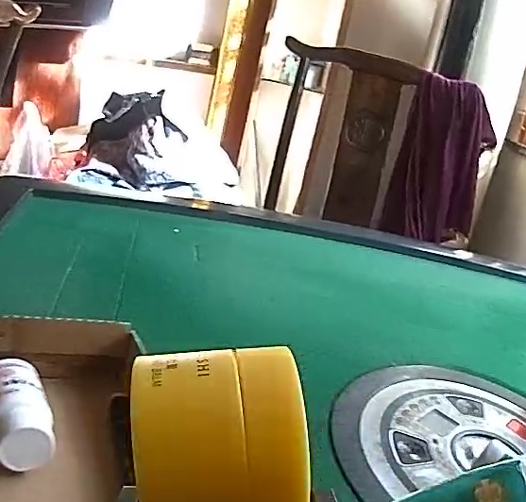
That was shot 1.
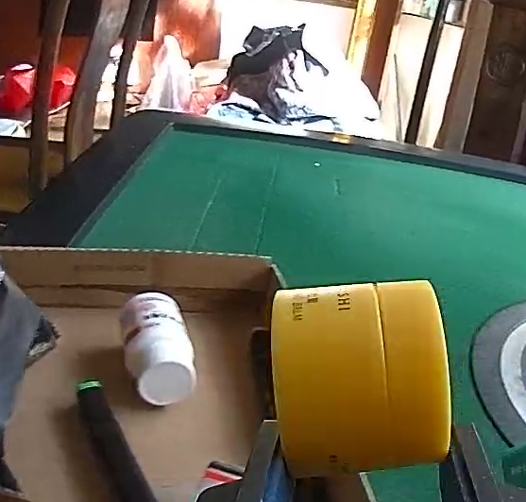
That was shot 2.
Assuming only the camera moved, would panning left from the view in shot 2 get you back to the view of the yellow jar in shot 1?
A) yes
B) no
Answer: B
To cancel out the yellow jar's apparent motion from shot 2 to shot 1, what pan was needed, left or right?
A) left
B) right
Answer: A
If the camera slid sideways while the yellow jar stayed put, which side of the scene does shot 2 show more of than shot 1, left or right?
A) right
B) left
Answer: B
